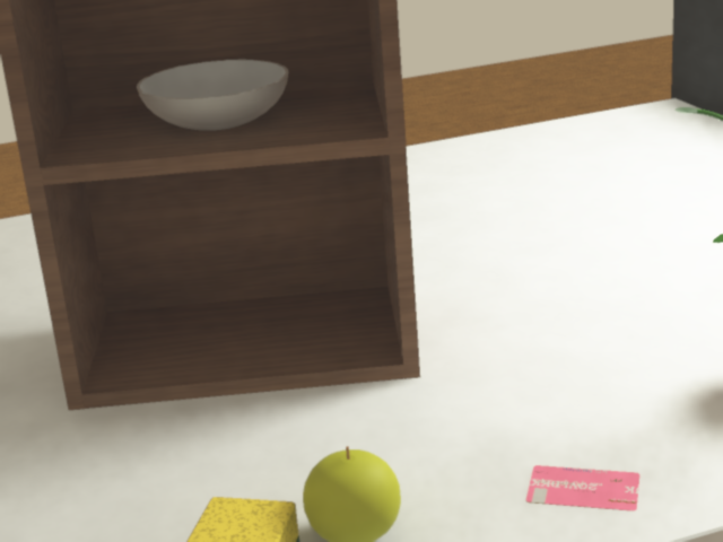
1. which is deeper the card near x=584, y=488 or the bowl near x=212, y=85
bowl
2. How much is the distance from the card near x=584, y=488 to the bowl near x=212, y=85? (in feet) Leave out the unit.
1.8
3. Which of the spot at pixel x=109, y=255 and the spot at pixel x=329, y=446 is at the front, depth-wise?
spot at pixel x=329, y=446
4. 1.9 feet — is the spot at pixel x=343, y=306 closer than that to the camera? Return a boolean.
False
